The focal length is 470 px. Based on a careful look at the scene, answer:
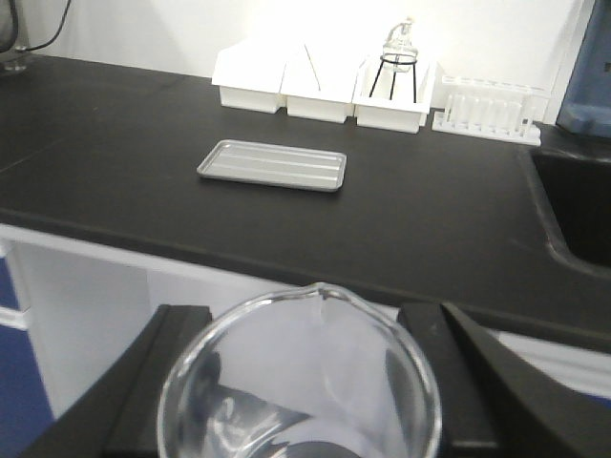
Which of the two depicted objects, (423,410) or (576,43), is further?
(576,43)

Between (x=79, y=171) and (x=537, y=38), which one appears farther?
(x=537, y=38)

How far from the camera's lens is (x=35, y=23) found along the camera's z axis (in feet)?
4.436

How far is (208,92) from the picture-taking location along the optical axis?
118.9 centimetres

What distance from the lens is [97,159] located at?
81.7 cm

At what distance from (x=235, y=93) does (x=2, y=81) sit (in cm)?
60.8

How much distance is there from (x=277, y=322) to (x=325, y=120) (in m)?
0.964

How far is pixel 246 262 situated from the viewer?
58.6 centimetres

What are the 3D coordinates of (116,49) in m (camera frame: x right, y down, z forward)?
(-0.528, -0.462, 1.333)

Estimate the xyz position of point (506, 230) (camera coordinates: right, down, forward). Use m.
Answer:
(0.288, 0.024, 0.682)

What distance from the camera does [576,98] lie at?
42.20 inches

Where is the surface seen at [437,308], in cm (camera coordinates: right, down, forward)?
(3.3, 2.4, 11.8)

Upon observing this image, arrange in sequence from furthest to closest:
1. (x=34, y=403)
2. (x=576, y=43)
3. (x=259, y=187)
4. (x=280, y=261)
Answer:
(x=576, y=43) → (x=34, y=403) → (x=259, y=187) → (x=280, y=261)

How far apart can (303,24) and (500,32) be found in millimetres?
461

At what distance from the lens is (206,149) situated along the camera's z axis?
0.872 meters

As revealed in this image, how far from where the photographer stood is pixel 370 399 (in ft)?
0.358

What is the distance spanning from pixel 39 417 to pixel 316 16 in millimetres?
1055

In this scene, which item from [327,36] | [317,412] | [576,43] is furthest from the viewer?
[327,36]

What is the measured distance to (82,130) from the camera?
0.937 metres

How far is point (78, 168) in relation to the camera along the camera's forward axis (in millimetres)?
785

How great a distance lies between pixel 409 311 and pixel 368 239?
0.529 m

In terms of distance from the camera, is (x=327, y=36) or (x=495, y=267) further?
(x=327, y=36)

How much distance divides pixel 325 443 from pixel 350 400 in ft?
0.036
